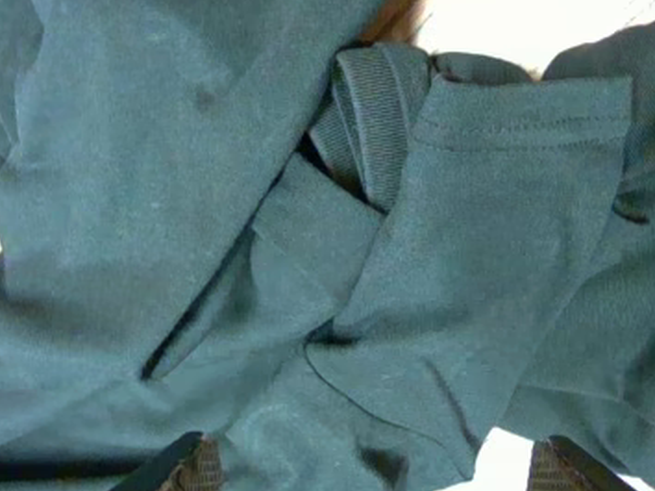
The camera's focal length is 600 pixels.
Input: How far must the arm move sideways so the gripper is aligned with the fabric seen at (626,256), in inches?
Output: right by 3.7 inches
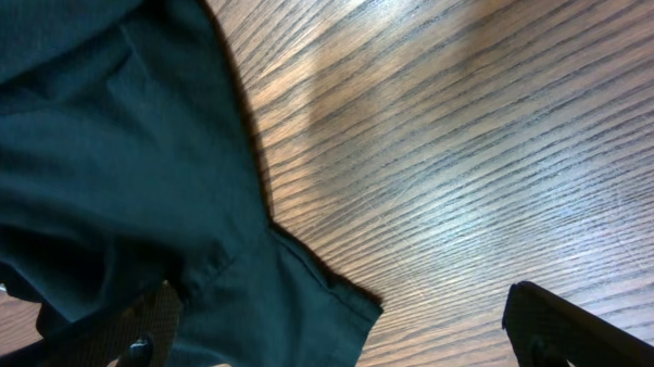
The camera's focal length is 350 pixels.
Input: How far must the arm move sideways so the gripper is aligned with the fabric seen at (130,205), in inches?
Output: left by 4.6 inches
